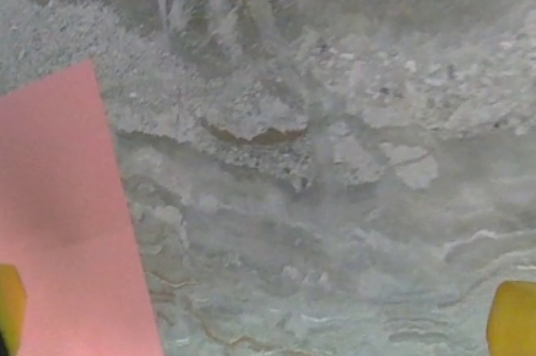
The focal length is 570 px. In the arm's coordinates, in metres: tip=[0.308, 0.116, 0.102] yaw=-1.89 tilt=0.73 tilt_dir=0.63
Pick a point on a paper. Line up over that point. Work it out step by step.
Paper: pixel (13, 181)
Going straight down, the gripper lands at: (390, 205)
Gap right in the picture ≈ -0.175 m
Gap up in the picture ≈ -0.009 m (as if seen from straight overhead; perspective puts the point's pixel above the landing spot)
Picture right, in the arm's axes = (cos(yaw), sin(yaw)) = (cos(-1.89), sin(-1.89)) = (-0.314, -0.949)
Picture up, in the arm's axes = (-sin(yaw), cos(yaw)) = (0.949, -0.314)
Move = gap right × picture right + gap up × picture up = -0.175 × (-0.314, -0.949) + (-0.009) × (0.949, -0.314) = (0.046, 0.169) m
Goal = tip + move = (0.308, 0.116) + (0.046, 0.169) = (0.354, 0.285) m
Distance to move = √(0.046² + 0.169²) = 0.175 m
Lined up before moving (within 0.02 m)? 0.175 ≥ 0.02, so no
